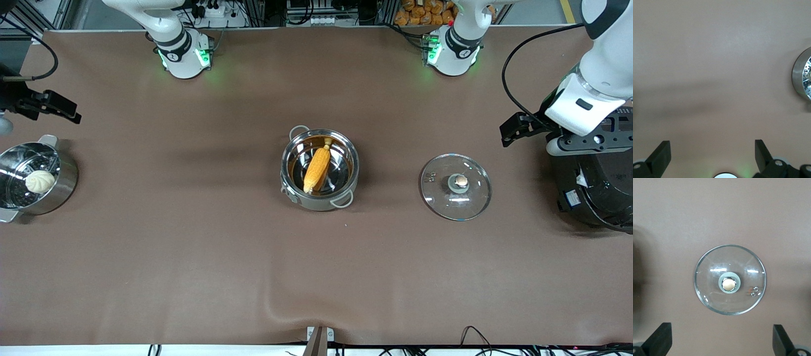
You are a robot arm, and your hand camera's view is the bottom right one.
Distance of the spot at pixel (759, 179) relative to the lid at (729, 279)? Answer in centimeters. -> 32.4 cm
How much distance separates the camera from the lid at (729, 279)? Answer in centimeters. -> 52.1 cm
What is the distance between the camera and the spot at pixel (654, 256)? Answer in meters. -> 0.600 m
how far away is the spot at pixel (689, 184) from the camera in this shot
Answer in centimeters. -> 55.8 cm
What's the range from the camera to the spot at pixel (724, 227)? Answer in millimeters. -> 561 mm
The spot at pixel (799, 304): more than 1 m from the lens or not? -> No
